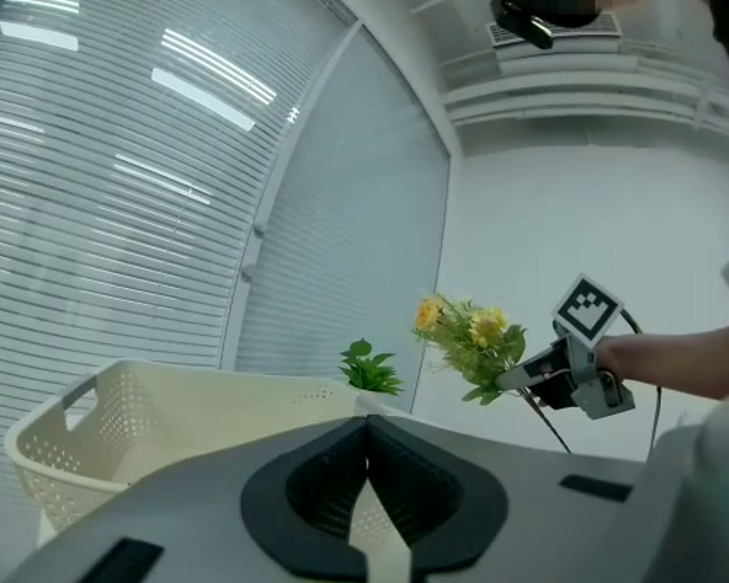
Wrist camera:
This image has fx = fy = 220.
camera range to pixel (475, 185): 154cm
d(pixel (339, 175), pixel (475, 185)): 134cm
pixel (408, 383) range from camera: 117cm
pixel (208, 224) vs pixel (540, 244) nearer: pixel (208, 224)
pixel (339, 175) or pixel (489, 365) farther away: pixel (339, 175)
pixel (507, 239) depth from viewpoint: 130cm
